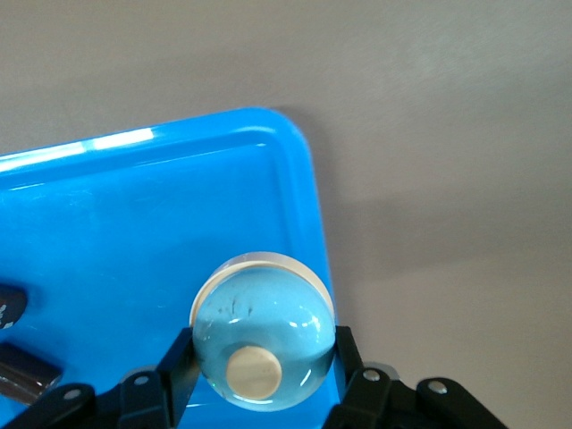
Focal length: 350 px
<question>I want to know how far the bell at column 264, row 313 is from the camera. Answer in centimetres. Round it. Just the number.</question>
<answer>12</answer>
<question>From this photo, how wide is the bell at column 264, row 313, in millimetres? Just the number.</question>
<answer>54</answer>
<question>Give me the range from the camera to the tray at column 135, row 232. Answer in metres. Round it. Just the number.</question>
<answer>0.27</answer>
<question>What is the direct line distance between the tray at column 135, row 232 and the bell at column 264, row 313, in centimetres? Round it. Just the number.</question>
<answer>19</answer>
